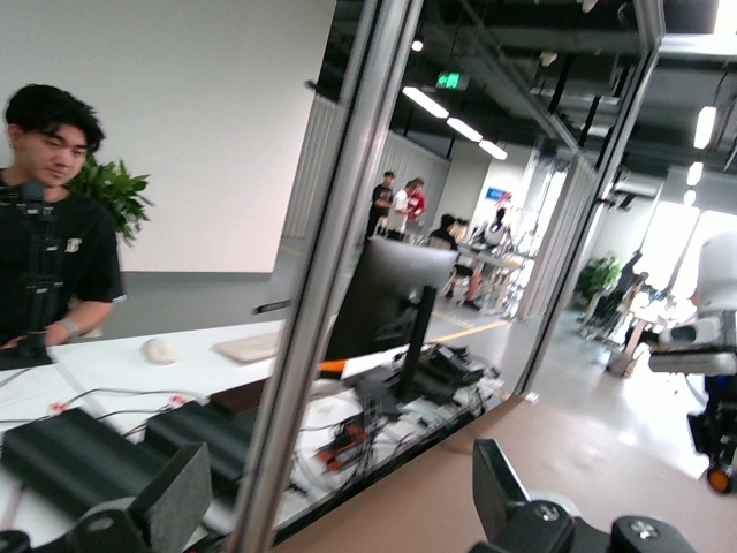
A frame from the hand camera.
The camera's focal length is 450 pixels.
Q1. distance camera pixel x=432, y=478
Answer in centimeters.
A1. 92.2 cm, roughly.

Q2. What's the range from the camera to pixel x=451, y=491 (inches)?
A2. Approximately 35.3 in.

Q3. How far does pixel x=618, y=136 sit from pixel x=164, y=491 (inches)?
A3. That's roughly 60.8 in.

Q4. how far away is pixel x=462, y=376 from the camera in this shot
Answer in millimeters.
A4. About 1378 mm.

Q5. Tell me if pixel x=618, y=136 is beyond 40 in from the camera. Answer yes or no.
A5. Yes

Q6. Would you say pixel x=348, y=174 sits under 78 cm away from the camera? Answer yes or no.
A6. Yes

